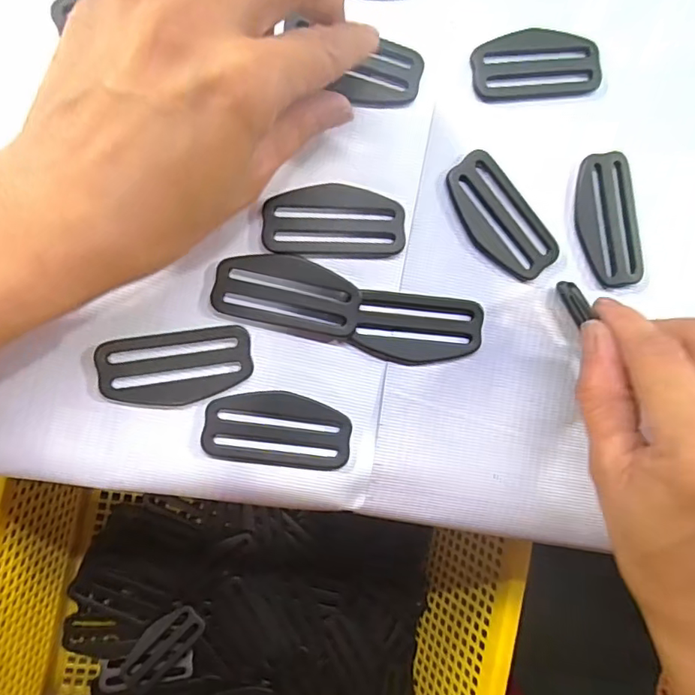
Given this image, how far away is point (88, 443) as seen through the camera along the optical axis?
20.4 cm

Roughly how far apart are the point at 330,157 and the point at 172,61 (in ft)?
0.304

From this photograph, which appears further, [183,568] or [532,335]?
[183,568]

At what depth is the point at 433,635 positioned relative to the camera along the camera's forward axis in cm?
37.6

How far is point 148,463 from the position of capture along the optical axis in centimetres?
20.7

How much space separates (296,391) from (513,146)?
0.470 ft

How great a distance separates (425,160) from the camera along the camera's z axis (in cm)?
22.3

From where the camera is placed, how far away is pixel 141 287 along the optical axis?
0.678 feet

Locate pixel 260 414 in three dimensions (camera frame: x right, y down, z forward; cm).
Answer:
(-3.6, 2.8, 21.3)

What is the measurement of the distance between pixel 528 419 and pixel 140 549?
28.1cm

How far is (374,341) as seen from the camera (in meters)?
0.219

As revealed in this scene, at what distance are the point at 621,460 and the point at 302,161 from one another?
16.9 cm

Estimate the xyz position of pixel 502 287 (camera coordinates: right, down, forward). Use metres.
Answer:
(0.068, -0.026, 0.228)

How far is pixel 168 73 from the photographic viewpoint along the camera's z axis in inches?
5.27

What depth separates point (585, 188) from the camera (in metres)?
0.232

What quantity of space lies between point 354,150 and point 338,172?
0.038 ft

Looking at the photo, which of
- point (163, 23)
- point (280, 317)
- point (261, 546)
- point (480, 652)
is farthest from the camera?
point (261, 546)

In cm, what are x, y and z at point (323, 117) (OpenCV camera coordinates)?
(-0.9, -8.4, 19.0)

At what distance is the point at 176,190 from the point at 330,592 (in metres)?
0.322

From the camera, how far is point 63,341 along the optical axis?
0.662 ft

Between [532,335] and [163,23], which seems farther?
[532,335]

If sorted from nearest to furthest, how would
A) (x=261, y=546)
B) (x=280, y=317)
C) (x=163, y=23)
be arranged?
(x=163, y=23), (x=280, y=317), (x=261, y=546)
